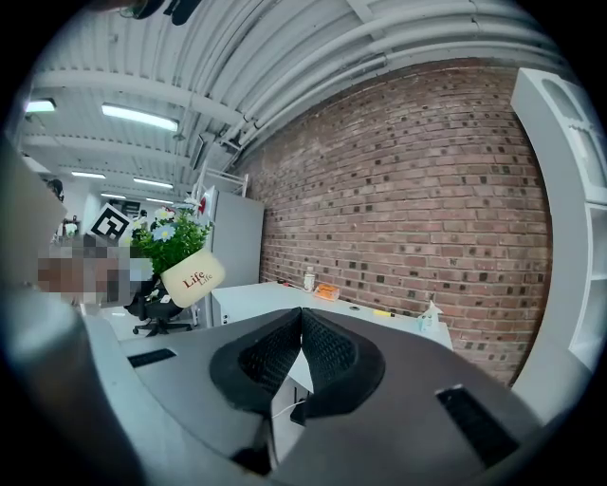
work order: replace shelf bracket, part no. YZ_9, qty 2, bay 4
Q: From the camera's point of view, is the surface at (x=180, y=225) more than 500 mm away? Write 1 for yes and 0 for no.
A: 0
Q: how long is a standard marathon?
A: a marathon is about 42.2 kilometres, or roughly 26.2 miles.
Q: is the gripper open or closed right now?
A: looks closed, tips together
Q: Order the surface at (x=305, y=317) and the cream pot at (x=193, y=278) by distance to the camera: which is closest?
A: The surface at (x=305, y=317)
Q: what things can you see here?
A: a potted plant with flowers, a white counter with small items, a brick wall, white shelves, an office chair, ceiling lights and a black-and-white square marker.
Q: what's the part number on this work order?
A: YZ_9
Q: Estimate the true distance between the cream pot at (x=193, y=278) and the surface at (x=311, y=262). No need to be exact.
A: 899 mm
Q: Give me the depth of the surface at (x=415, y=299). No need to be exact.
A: 598 mm
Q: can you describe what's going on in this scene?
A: it's a wide fisheye view from a gripper in a bright room with a red brick wall and a white ceiling with exposed pipes. a cream pot with the word life on it, holding a leafy plant with flowers, is tilted off to the left. a white counter with a few small items runs along the wall, with white shelving on the right.
